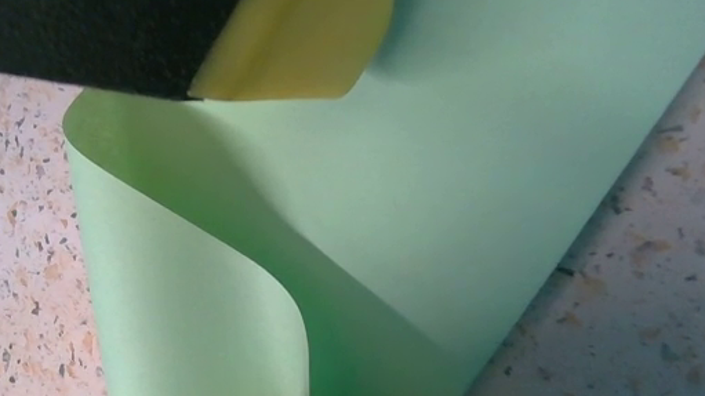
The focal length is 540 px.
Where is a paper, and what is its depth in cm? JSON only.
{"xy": [385, 225], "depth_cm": 9.6}
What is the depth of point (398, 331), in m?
0.095
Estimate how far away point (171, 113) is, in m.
0.113
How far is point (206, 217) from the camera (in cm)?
11.1
